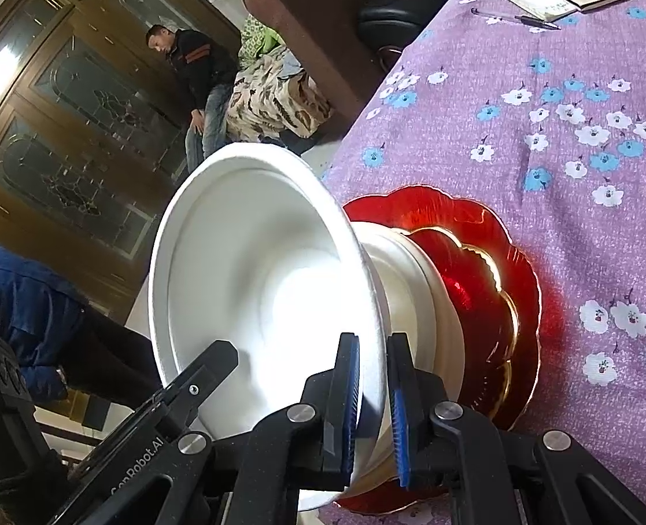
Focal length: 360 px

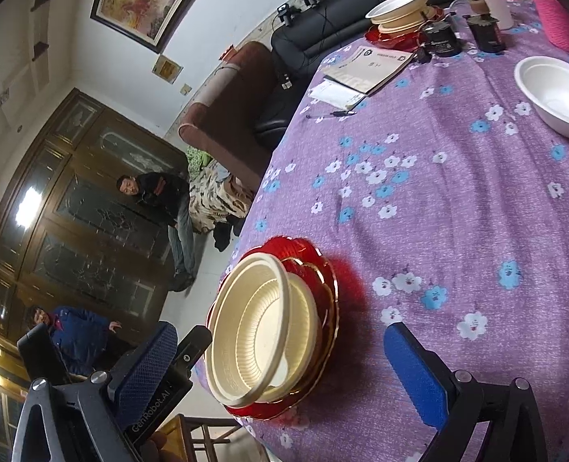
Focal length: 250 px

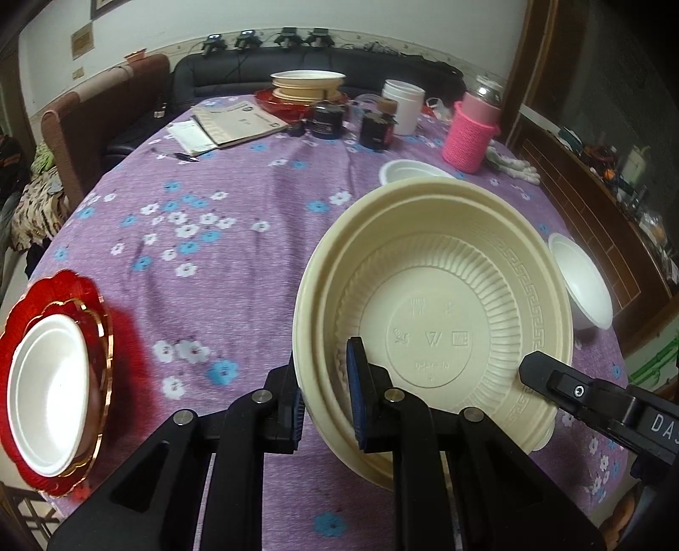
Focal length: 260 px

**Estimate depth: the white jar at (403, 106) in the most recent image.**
41.0 centimeters

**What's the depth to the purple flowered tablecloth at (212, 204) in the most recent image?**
28.3 centimeters

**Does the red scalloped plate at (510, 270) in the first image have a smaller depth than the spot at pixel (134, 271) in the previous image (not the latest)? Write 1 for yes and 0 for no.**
1

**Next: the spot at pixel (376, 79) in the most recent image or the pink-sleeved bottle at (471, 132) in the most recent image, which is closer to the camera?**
the pink-sleeved bottle at (471, 132) in the most recent image

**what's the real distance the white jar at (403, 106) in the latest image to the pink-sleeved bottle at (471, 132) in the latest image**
14.6 centimeters

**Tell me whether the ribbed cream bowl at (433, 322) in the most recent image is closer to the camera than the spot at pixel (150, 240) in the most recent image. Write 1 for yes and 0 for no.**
1

